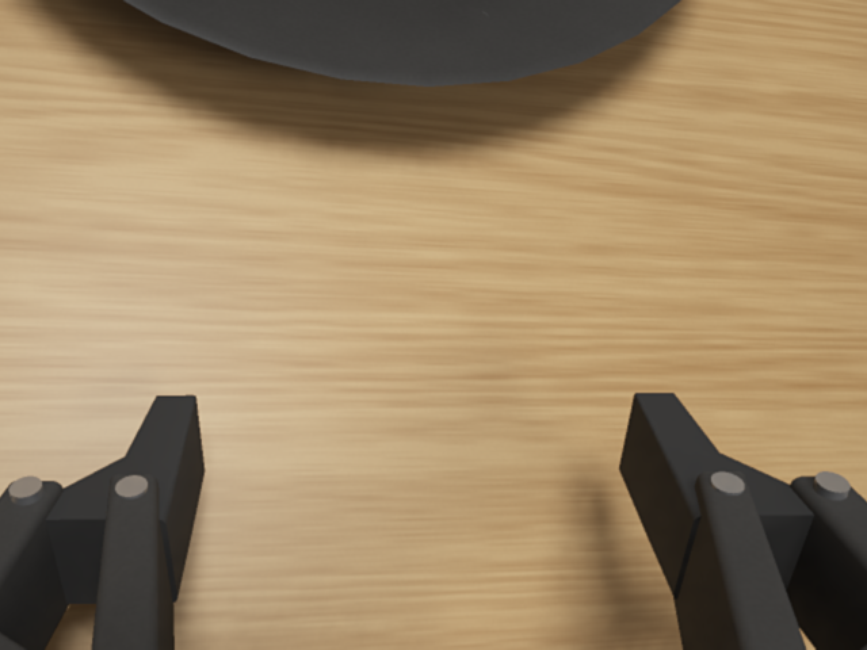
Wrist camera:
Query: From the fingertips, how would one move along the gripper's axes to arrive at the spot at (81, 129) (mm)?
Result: left: 65mm, then up: 38mm, then forward: 51mm
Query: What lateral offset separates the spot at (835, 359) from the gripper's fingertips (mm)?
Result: right: 100mm
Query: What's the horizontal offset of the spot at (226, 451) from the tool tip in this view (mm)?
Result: left: 34mm
